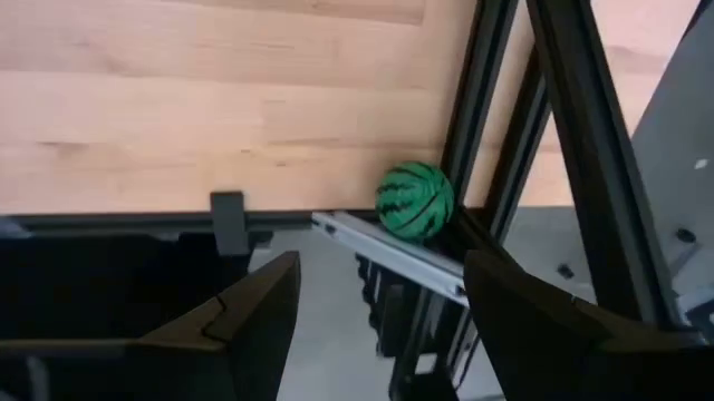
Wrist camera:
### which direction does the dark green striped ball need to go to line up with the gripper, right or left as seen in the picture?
left

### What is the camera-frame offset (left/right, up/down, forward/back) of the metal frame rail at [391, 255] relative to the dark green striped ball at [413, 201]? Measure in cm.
left 1.4 centimetres, down 4.2 centimetres and forward 1.7 centimetres

